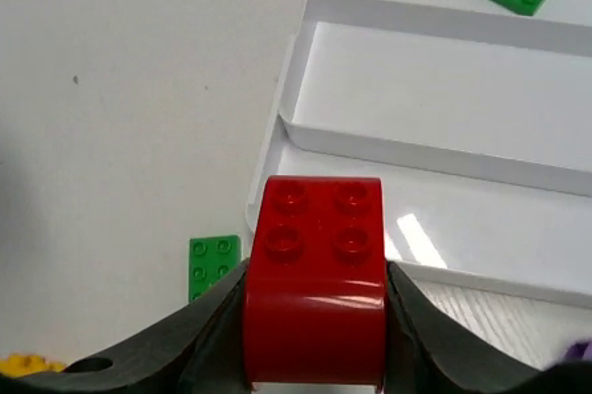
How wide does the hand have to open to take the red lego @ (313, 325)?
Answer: 33 millimeters.
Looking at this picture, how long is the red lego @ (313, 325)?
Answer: 56 millimeters.
